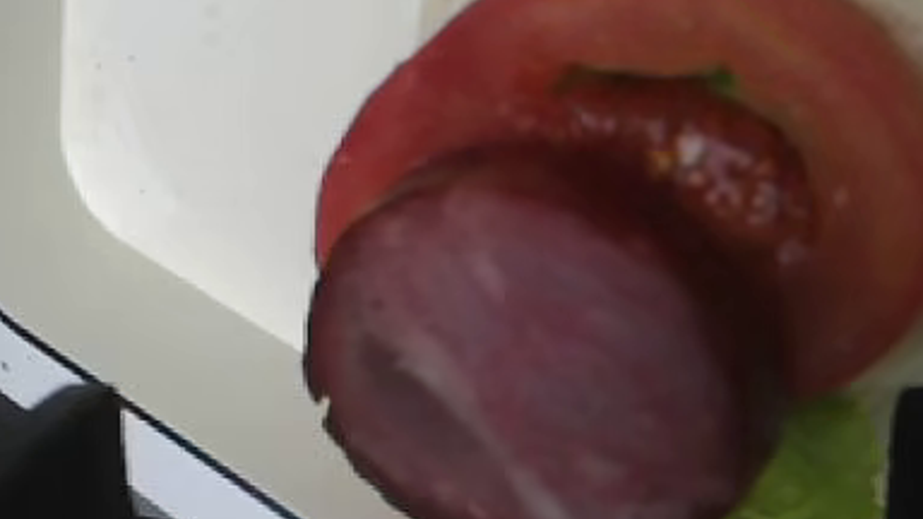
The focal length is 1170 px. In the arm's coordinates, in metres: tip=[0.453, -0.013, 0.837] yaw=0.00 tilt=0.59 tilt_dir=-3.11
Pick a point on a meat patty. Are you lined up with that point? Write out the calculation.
Meat patty: at (530, 378)
Where the gripper would land: (589, 400)
Error right in the image ≈ -0.008 m
Error up in the image ≈ 0.000 m
Image right, in the arm's axes = (cos(yaw), sin(yaw)) = (cos(0.00), sin(0.00)) = (1.000, 0.000)
Image up, in the arm's axes = (-sin(yaw), cos(yaw)) = (0.000, 1.000)
Move = error right * image right + error up * image up = -0.008 * (1.000, 0.000) + 0.000 * (0.000, 1.000) = (-0.008, 0.000) m
Goal = tip + move = (0.453, -0.013) + (-0.008, 0.000) = (0.445, -0.013) m
Distance to move = sqrt((-0.008)^2 + 0.000^2) = 0.008 m
Lined up (within 0.02 m)? 0.008 < 0.02, so yes
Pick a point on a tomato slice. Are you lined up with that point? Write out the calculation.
Tomato slice: at (832, 130)
Where the gripper would land: (589, 400)
Error right in the image ≈ 0.019 m
Error up in the image ≈ 0.032 m
Image right, in the arm's axes = (cos(yaw), sin(yaw)) = (cos(0.00), sin(0.00)) = (1.000, 0.000)
Image up, in the arm's axes = (-sin(yaw), cos(yaw)) = (0.000, 1.000)
Move = error right * image right + error up * image up = 0.019 * (1.000, 0.000) + 0.032 * (0.000, 1.000) = (0.019, 0.032) m
Goal = tip + move = (0.453, -0.013) + (0.019, 0.032) = (0.472, 0.019) m
Distance to move = sqrt(0.019^2 + 0.032^2) = 0.037 m
Lined up (within 0.02 m)? 0.037 >= 0.02, so no
